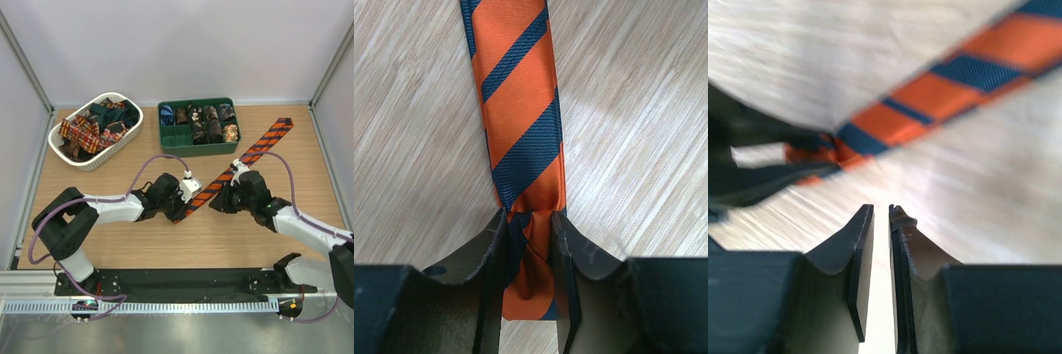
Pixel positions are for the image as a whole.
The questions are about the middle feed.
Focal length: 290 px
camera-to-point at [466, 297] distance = 5.0 centimeters
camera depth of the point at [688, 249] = 16.3 centimeters
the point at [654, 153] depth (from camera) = 15.5 centimeters
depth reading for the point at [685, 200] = 15.9 centimeters
